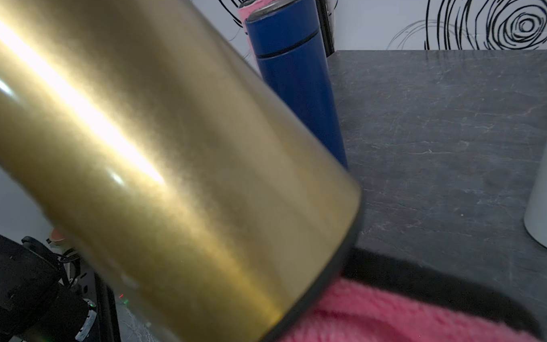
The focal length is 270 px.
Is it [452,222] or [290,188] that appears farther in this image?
[452,222]

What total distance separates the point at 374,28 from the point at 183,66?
0.75m

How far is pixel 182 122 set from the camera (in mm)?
59

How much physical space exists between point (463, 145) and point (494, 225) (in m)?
0.12

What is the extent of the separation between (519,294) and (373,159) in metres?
0.21

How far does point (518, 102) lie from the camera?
37.9cm

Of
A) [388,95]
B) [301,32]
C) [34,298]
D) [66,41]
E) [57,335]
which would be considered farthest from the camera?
[388,95]

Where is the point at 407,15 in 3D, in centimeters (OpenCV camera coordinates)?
(28.9, -31.3, 62.6)

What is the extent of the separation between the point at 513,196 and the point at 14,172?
375mm

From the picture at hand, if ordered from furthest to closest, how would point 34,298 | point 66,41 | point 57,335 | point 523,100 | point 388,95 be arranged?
point 388,95 > point 523,100 > point 57,335 > point 34,298 > point 66,41

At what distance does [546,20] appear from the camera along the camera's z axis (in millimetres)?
465

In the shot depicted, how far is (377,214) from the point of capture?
320 millimetres

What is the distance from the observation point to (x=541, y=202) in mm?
227

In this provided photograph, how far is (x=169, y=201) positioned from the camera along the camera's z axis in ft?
0.18

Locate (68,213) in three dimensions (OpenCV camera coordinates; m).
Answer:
(-0.047, 0.009, 0.059)

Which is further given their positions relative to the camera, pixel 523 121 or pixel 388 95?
pixel 388 95

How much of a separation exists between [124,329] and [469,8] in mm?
749

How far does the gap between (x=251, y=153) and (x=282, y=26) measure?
202 millimetres

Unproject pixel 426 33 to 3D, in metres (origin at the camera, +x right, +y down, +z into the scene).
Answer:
(0.323, -0.269, 0.611)

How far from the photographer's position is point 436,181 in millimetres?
328

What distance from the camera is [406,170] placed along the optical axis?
35.7 cm

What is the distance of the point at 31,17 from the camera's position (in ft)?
0.20
